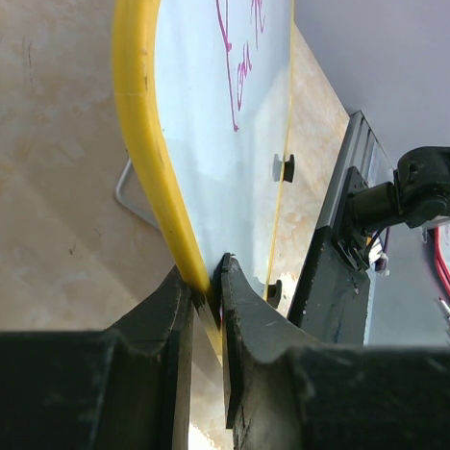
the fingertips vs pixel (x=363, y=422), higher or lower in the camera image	higher
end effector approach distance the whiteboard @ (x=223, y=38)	4 cm
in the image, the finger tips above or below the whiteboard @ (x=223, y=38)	below
